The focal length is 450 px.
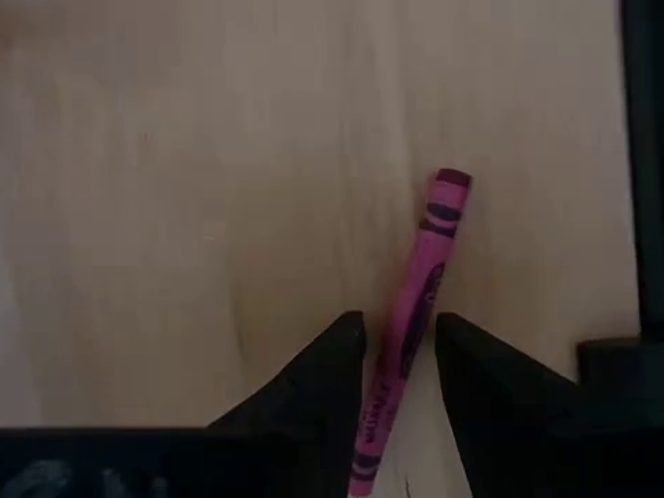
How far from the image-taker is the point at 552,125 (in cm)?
9.8

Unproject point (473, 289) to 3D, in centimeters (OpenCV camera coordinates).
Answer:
(3.3, 1.0, 10.2)

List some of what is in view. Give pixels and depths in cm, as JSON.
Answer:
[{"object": "pink-magenta crayon", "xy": [421, 270], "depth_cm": 9.6}]

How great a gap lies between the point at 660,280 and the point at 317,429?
95 millimetres

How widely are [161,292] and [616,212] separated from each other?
0.106 meters

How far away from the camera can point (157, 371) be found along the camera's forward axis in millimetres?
103

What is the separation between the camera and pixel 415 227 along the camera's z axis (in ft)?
0.328

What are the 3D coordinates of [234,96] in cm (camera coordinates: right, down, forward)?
(-2.0, -3.2, 9.5)

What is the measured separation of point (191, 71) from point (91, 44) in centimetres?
2.0

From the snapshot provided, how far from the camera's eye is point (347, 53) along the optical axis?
95 mm

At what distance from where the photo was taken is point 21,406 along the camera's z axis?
10.3 cm

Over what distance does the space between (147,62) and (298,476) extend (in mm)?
86

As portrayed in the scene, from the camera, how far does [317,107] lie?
96 millimetres

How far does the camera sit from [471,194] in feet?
0.326

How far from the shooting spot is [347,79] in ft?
0.313
